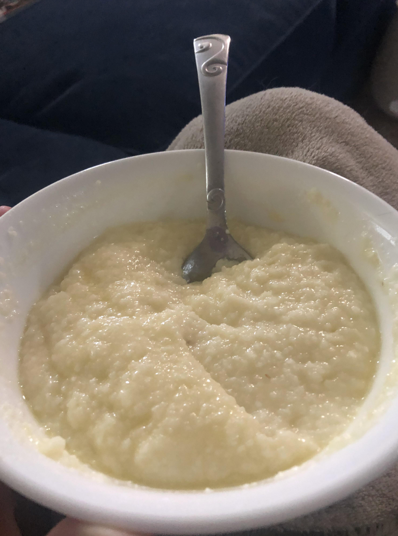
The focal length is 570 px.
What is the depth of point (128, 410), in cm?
22.3
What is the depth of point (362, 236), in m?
0.262
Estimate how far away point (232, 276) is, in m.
0.275
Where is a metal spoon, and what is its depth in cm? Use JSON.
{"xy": [214, 160], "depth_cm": 28.1}
